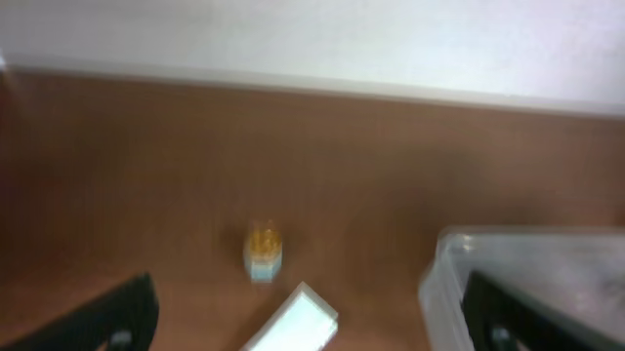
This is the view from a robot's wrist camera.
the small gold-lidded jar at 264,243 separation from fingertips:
26.1 cm
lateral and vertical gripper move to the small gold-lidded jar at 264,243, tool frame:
5.4 cm to the left; 14.6 cm down
